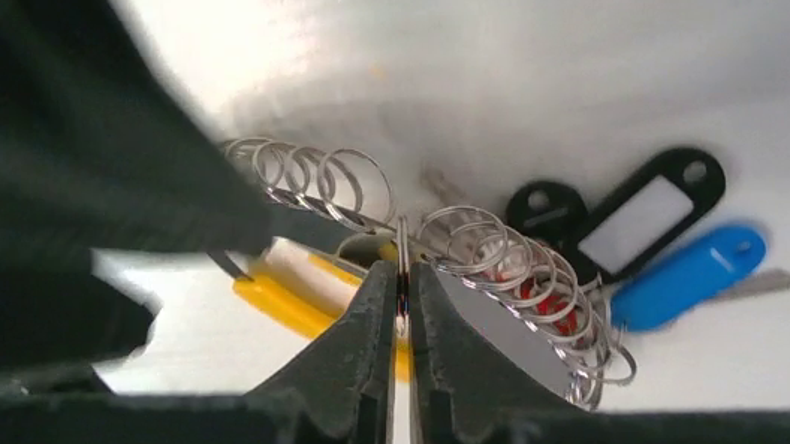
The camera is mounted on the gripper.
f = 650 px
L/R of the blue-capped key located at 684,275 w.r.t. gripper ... Right
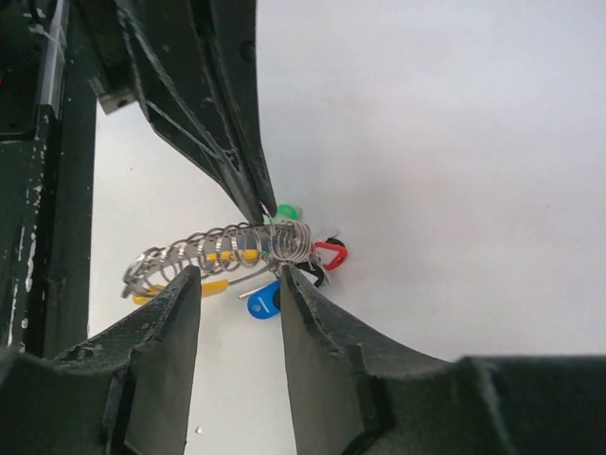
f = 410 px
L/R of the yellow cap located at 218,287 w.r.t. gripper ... Left
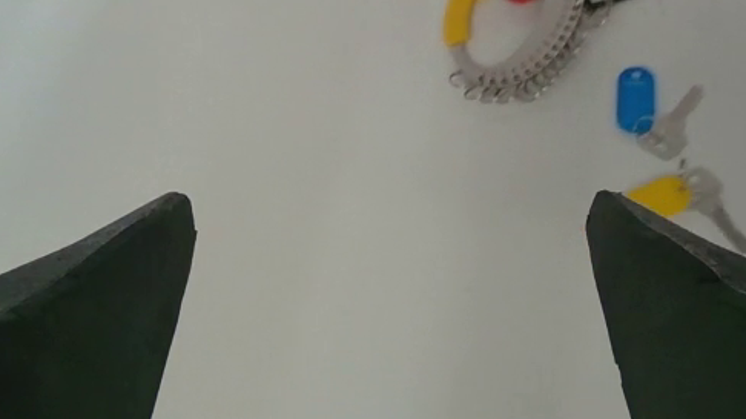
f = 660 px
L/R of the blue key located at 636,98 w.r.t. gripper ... Right
